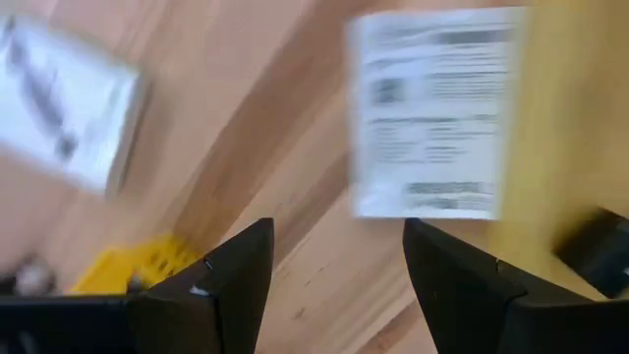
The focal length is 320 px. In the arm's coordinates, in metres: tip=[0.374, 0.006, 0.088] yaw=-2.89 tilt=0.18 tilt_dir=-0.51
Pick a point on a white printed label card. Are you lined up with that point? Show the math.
White printed label card: at (431, 112)
Spot straight below the gripper: (353, 175)
Offset right in the image: about 0.043 m
Offset up in the image: about 0.039 m
Image right, in the arm's axes = (cos(yaw), sin(yaw)) = (cos(-2.89), sin(-2.89)) = (-0.969, -0.249)
Image up, in the arm's axes = (-sin(yaw), cos(yaw)) = (0.249, -0.969)
Move = offset right * image right + offset up * image up = 0.043 * (-0.969, -0.249) + 0.039 * (0.249, -0.969) = (-0.032, -0.048) m
New position = tip + move = (0.374, 0.006) + (-0.032, -0.048) = (0.342, -0.042) m
Distance to move = sqrt((-0.032)^2 + (-0.048)^2) = 0.058 m
Lined up (within 0.02 m)? 0.058 >= 0.02, so no
